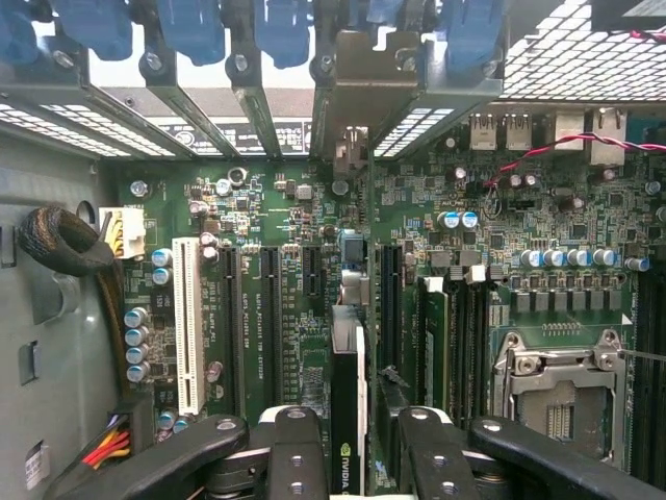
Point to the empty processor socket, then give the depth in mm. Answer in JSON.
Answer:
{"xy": [552, 385], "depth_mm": 219}

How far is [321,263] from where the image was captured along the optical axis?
0.685 feet

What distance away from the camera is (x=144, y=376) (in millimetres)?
203

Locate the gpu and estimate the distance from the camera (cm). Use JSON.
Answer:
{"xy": [348, 417], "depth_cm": 13.5}

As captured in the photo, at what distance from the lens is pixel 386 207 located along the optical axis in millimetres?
212

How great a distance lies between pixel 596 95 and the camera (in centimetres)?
17.1

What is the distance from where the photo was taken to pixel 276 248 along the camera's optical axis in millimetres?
207

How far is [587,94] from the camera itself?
170mm

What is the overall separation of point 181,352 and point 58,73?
13.7 centimetres

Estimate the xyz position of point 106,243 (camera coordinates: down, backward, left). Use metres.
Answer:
(-0.005, -0.168, 0.093)

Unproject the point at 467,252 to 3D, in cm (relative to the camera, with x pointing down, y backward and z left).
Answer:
(-0.1, -21.2, -7.0)

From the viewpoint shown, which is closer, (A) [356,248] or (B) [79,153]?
(A) [356,248]

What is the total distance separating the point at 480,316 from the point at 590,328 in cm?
6.6

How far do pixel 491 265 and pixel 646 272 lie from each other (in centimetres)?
9.0

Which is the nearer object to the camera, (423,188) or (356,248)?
(356,248)

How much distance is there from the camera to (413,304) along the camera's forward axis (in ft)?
0.71

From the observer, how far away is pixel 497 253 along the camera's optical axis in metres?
0.22

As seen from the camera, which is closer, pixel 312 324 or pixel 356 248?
pixel 356 248

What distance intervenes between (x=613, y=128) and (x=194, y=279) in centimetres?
20.9
